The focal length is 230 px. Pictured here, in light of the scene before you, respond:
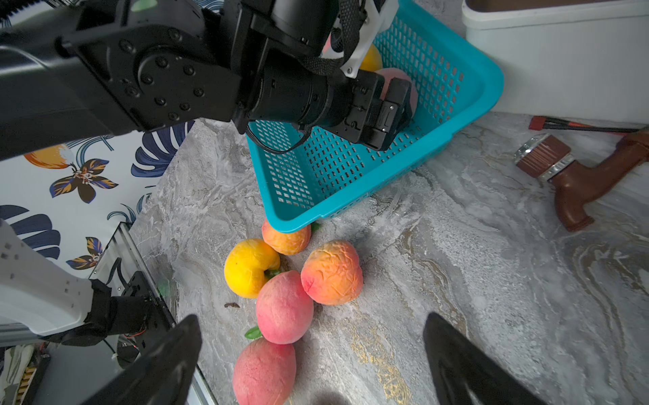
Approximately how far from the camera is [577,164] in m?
0.211

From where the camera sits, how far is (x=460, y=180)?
0.910 feet

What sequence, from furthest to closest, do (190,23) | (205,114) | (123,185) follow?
1. (123,185)
2. (205,114)
3. (190,23)

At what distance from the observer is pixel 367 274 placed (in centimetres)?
29.5

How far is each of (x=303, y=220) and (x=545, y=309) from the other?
24.2 centimetres

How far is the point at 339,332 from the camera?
28.9cm

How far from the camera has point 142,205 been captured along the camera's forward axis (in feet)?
2.211

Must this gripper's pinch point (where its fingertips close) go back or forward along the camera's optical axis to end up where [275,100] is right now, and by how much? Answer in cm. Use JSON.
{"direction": "forward", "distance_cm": 8.7}

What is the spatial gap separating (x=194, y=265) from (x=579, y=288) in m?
0.543

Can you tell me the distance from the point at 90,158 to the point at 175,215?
249mm

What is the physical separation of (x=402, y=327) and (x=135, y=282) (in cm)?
56.1

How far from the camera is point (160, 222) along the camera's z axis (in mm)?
558

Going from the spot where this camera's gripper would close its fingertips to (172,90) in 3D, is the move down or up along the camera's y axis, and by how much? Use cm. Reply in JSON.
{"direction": "up", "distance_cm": 11.3}

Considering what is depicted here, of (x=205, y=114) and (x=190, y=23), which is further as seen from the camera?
(x=205, y=114)

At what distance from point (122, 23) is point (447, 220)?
320 mm

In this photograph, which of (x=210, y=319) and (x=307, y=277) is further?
(x=210, y=319)

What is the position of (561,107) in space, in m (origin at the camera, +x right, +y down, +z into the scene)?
(0.252, -0.086, 0.230)

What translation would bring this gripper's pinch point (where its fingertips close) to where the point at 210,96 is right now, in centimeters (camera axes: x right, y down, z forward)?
(-7.1, -11.5, 5.8)

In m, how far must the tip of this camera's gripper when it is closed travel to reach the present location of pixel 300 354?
0.254

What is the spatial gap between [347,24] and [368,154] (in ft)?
0.610

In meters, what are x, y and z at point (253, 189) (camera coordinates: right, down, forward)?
(-0.120, -0.016, 0.444)

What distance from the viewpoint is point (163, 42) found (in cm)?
12.5

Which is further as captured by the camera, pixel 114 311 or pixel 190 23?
pixel 114 311

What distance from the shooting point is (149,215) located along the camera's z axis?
59.5 centimetres

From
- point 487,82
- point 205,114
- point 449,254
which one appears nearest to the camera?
point 205,114

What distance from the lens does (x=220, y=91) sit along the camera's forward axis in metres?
0.154

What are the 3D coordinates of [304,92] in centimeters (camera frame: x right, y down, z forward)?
(-0.9, -8.5, 19.6)
